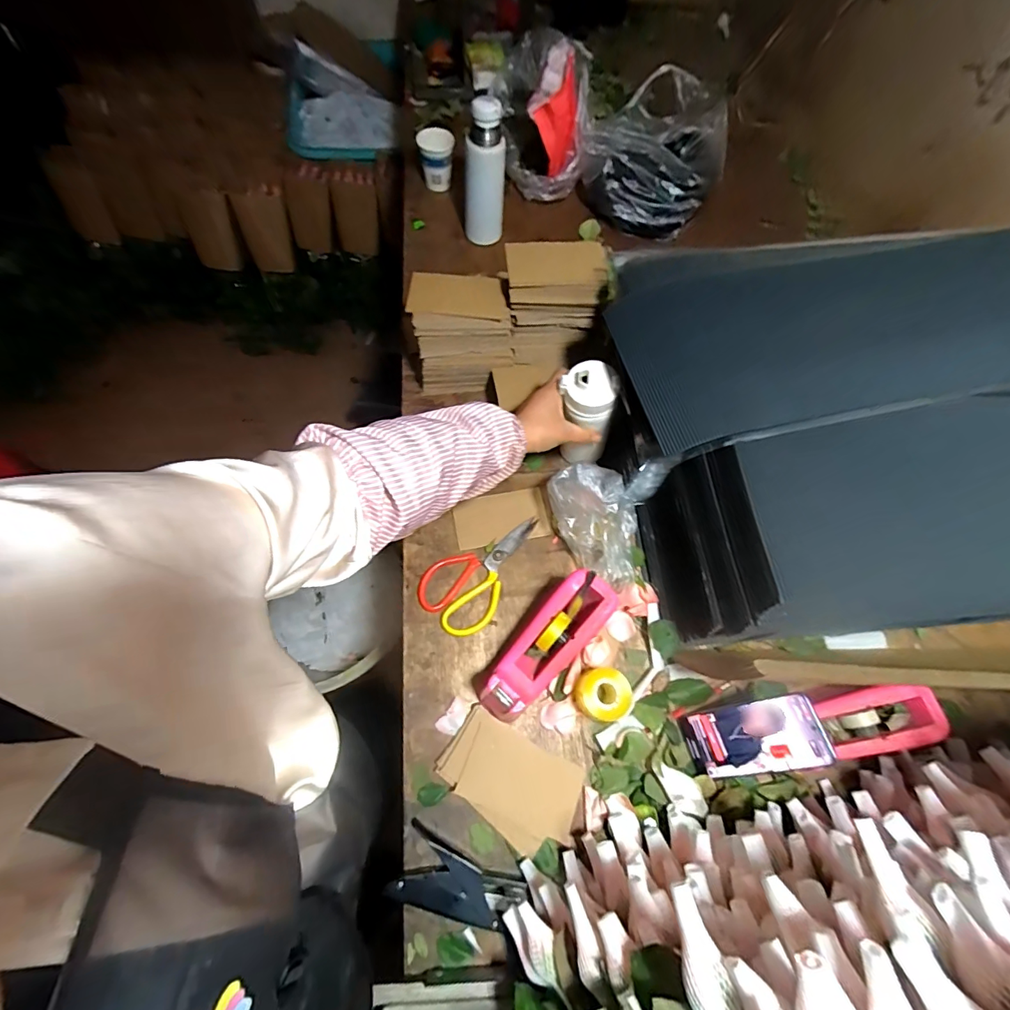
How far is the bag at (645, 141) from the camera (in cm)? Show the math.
Opposite edges: (664, 63), (664, 239)
Physical span ≈ 35.7 cm
Span in the image = 239 − 63 = 176 px
Focal length ≈ 450 px
Depth = focal length × physical span / span in the image = 450 × 35.7 / 176 = 91.3 cm
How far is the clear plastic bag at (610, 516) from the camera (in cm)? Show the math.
Opposite edges: (616, 472), (616, 590)
Physical span ≈ 16.0 cm
Span in the image = 590 − 472 = 118 px
Depth = focal length × physical span / span in the image = 450 × 16.0 / 118 = 61.0 cm
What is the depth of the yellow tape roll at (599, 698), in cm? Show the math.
Opposite edges: (572, 696), (633, 696)
Physical span ≈ 7.6 cm
Span in the image = 633 − 572 = 61 px
Depth = focal length × physical span / span in the image = 450 × 7.6 / 61 = 56.1 cm
